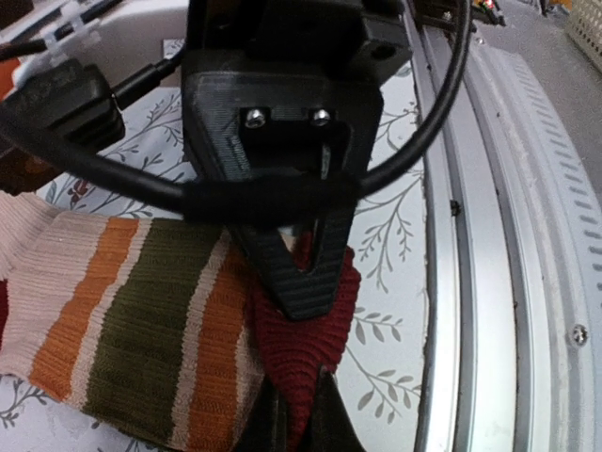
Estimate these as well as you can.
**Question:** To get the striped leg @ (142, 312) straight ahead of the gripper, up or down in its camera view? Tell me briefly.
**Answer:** Up, in its own frame.

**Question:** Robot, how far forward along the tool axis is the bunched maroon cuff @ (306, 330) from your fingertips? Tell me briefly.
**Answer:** It's 1.0 centimeters.

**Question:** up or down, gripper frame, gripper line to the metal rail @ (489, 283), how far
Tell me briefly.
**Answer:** The metal rail @ (489, 283) is 1.0 centimeters up.

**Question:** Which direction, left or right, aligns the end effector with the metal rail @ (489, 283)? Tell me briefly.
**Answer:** Right for the metal rail @ (489, 283).

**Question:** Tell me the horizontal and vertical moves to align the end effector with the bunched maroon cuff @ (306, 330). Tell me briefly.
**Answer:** It needs 0.2 centimeters to the right and 1.6 centimeters up.

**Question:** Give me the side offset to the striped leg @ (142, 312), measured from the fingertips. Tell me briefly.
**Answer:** Approximately 5.7 centimeters to the left.

